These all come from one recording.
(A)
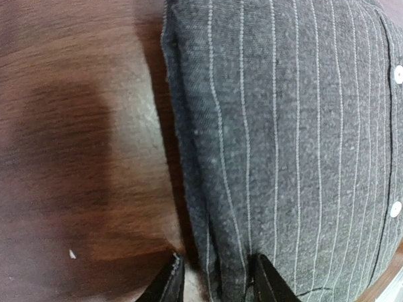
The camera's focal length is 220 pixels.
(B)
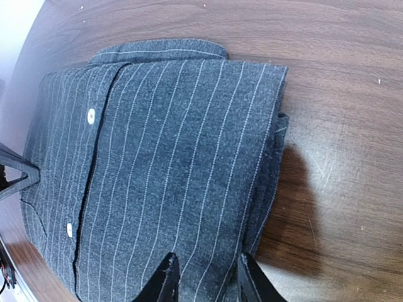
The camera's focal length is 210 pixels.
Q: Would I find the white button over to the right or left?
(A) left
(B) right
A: A
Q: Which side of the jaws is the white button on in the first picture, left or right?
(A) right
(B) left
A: A
